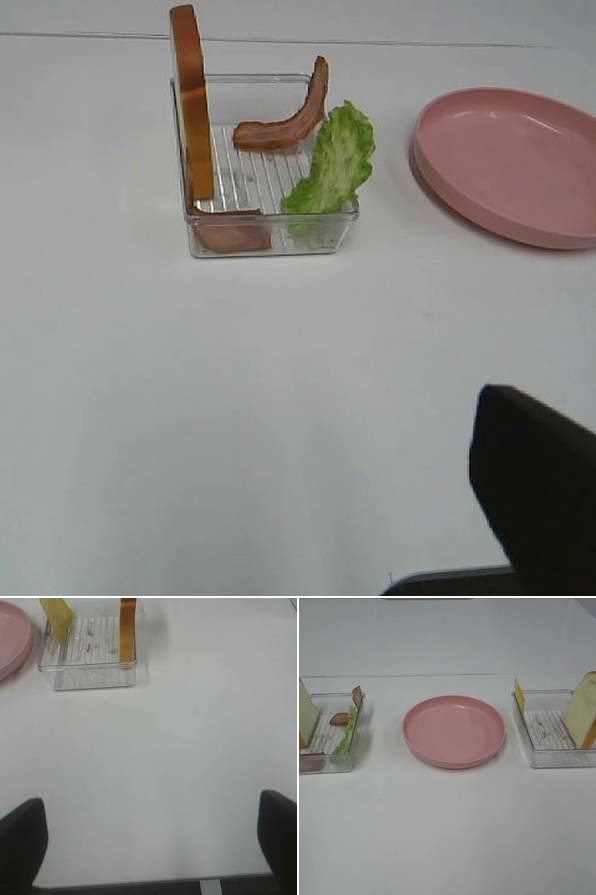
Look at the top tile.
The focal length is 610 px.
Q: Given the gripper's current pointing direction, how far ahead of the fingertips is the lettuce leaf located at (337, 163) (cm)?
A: I'd say 39.0 centimetres.
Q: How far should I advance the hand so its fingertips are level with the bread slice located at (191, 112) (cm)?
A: About 36.8 centimetres.
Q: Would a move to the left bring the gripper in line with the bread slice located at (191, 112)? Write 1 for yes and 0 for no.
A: 1
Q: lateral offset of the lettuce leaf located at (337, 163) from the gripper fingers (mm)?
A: My estimate is 93 millimetres right.
